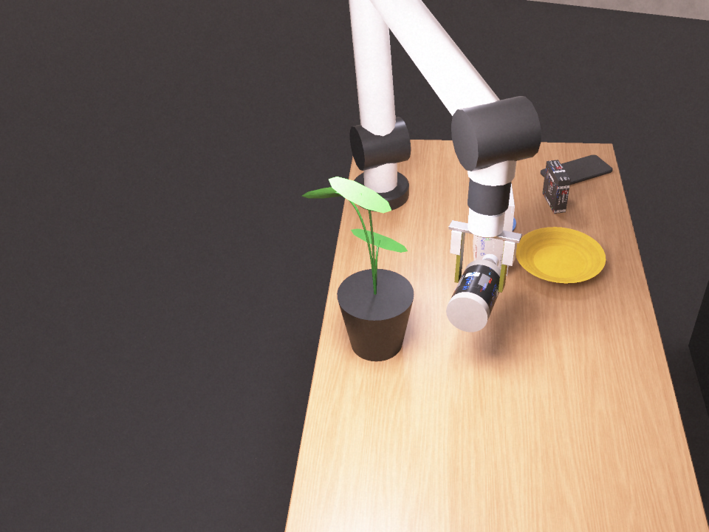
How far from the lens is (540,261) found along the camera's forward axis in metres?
1.678

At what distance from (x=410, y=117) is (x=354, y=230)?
6.883ft

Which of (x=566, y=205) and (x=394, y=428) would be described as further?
(x=566, y=205)

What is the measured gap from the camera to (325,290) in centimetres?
265.4

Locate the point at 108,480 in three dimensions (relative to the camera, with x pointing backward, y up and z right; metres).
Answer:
(-2.133, -0.543, -0.621)

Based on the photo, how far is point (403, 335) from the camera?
4.869 ft

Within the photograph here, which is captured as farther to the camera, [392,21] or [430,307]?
[430,307]

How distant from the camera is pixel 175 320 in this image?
2.575 meters

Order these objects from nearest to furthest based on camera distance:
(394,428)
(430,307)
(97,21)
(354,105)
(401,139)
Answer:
(394,428) < (430,307) < (401,139) < (354,105) < (97,21)

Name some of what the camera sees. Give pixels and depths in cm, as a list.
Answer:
- phone (584,168): 191.5 cm
- bottle (475,295): 136.7 cm

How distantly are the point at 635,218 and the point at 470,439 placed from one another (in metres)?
1.767

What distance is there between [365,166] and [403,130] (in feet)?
0.359

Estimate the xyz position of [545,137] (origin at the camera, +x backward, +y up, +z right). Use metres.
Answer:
(-3.294, 0.501, 0.746)

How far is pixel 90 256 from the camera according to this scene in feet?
9.287

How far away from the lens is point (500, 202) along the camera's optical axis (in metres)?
1.313

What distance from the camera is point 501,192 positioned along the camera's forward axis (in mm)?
1304

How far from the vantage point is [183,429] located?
2249 mm

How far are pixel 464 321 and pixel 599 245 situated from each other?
1.456 ft
